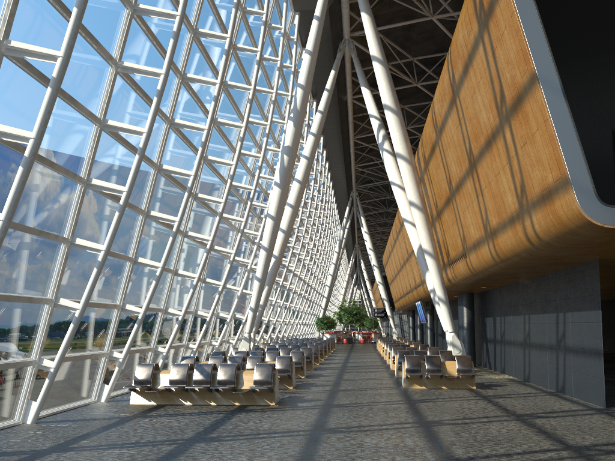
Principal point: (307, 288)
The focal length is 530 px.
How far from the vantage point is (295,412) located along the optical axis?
10393 mm

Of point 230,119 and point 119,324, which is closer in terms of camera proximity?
point 119,324

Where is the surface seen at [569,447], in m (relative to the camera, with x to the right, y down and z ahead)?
(3.61, 2.20, 7.30)

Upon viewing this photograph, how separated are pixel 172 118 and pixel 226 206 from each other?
6.19m

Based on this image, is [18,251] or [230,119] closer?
[18,251]

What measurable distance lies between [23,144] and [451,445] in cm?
766

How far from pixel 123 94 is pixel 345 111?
23283 mm

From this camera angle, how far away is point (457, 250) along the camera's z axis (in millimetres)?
16020

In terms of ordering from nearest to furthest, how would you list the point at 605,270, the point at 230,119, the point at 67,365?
the point at 67,365 → the point at 605,270 → the point at 230,119

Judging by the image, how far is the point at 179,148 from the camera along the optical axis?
44.1 feet

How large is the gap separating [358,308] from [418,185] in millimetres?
34024

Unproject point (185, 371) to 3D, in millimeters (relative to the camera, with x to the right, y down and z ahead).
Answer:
(-2715, 1851, 11761)

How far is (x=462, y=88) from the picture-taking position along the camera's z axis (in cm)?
1132

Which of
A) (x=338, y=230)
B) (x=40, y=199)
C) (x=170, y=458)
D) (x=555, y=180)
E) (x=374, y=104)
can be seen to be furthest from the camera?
(x=338, y=230)

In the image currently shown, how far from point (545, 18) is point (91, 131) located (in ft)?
31.6

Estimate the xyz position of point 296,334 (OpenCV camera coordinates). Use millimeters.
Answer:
(-932, 4140, 46934)

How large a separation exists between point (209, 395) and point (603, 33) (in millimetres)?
12127

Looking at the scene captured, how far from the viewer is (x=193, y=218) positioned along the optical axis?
1557cm

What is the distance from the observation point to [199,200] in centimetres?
1498

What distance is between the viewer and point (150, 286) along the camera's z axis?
44.9 ft

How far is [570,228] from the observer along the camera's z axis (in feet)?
26.8

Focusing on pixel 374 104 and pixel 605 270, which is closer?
pixel 605 270

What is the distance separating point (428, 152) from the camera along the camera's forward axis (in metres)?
16.4
